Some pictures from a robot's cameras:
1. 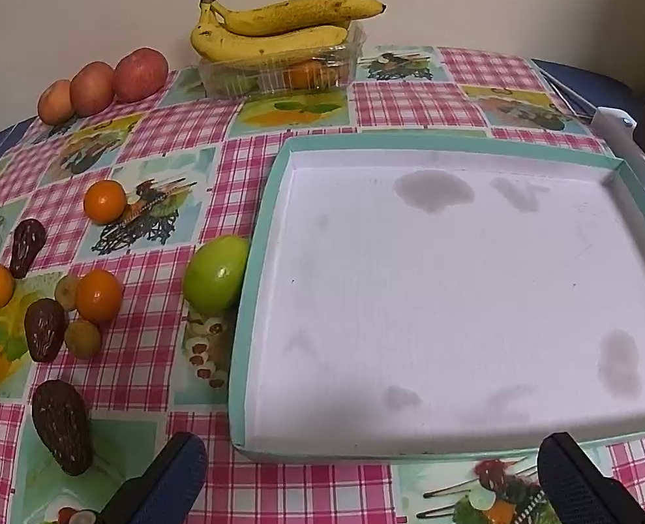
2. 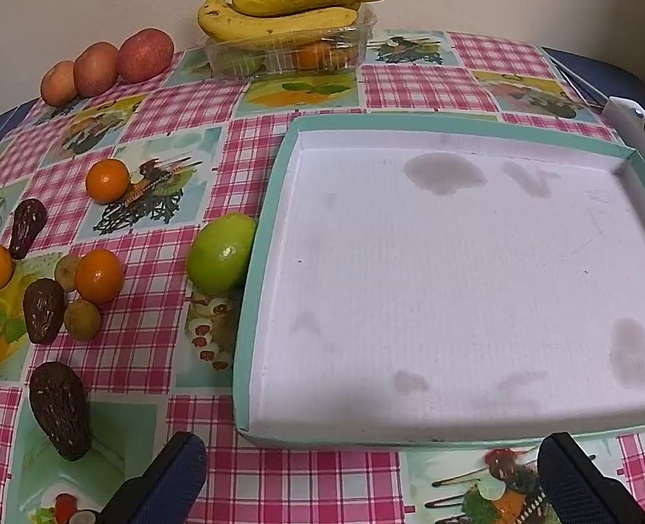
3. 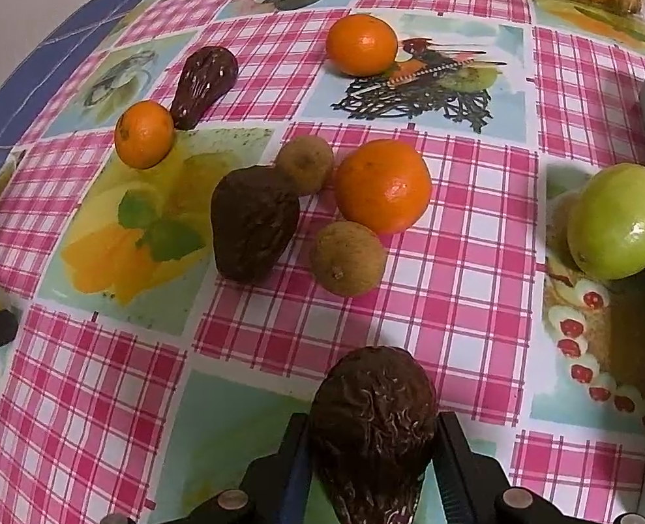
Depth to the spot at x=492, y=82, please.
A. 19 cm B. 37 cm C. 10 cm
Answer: A
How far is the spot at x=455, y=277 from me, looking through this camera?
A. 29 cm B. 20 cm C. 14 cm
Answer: C
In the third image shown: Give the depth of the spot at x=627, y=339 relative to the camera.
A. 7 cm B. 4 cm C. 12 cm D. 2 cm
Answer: C
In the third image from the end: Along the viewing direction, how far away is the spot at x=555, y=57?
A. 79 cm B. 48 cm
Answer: B
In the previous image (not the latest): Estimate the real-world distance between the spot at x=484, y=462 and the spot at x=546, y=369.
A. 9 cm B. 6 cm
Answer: B
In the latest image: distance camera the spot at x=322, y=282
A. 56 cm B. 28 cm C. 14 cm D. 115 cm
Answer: C
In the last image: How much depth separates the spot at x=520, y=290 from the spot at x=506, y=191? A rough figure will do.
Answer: 2 cm.
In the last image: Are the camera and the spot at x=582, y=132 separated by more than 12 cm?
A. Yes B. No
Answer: A
